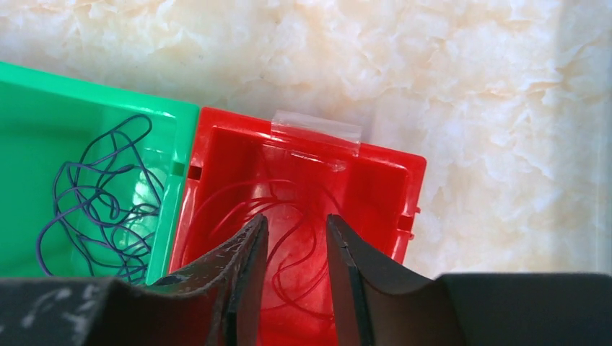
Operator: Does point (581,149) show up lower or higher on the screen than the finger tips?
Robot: higher
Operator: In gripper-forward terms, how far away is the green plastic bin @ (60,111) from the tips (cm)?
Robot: 8.3
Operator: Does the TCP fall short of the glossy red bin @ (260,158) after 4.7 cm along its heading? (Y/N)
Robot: Y
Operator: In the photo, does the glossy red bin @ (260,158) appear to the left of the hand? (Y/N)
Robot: Y
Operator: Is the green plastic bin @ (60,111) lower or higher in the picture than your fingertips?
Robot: higher
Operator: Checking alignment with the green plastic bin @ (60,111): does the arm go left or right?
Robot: left
